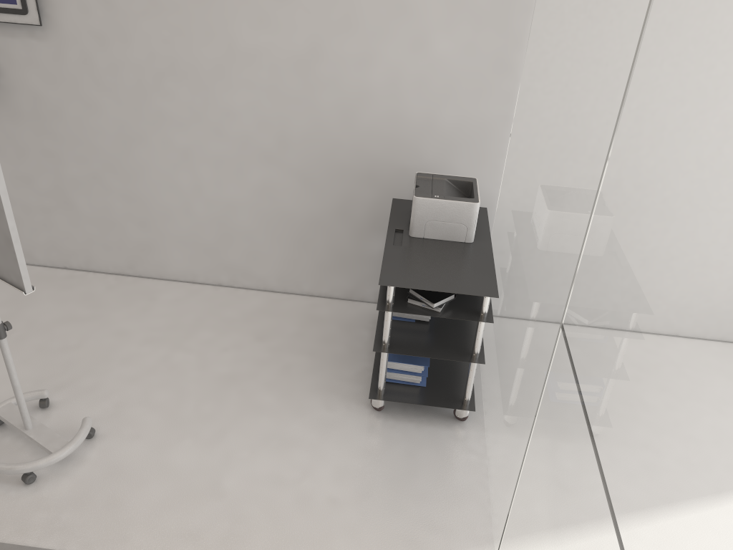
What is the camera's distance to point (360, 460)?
10.4 ft

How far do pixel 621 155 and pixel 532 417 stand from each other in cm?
109

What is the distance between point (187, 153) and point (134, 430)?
1.70 meters

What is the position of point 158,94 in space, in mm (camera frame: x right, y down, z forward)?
(-1235, -1073, 3769)

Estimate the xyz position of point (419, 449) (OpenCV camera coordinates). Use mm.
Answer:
(271, 898, 3272)

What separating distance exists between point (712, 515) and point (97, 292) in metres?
4.04

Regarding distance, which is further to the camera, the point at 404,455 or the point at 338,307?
the point at 338,307

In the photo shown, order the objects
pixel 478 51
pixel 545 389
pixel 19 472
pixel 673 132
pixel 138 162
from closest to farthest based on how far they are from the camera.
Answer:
1. pixel 673 132
2. pixel 545 389
3. pixel 19 472
4. pixel 478 51
5. pixel 138 162

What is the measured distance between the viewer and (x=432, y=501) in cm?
300

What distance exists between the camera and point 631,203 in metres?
1.54

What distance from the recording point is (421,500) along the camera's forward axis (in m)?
3.00

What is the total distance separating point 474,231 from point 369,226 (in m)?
0.90

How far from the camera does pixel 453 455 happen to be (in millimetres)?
3248

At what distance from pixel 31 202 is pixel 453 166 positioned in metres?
2.80

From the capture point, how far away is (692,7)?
4.29ft

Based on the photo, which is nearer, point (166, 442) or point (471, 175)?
point (166, 442)

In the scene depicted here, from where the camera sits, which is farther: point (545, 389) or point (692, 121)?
point (545, 389)

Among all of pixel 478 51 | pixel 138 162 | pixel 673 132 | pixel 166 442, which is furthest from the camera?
pixel 138 162

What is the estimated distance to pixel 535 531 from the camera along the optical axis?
2.13 meters

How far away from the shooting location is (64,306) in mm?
4121

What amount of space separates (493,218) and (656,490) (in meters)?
2.84

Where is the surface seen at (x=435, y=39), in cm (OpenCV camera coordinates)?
(38, -128, 345)

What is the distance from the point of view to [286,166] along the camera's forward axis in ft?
12.9
